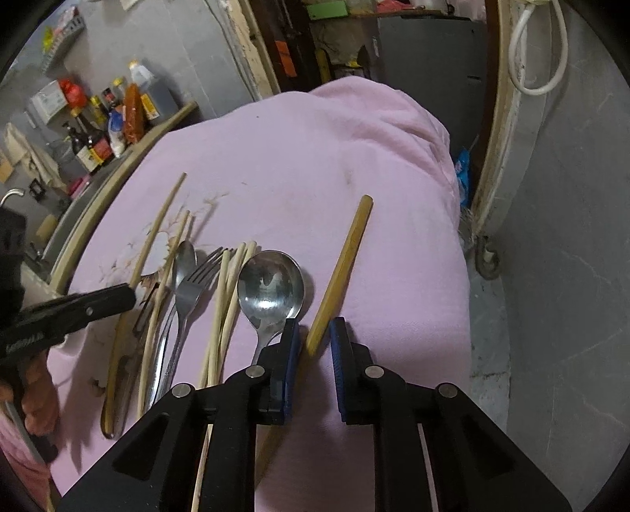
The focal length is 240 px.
(1) Camera-to-spot at (289,410) range (cm)?
Solution: about 7 cm
(2) If I'm looking through this camera, how far away is the pink cloth at (299,158) (cm)?
Solution: about 21 cm
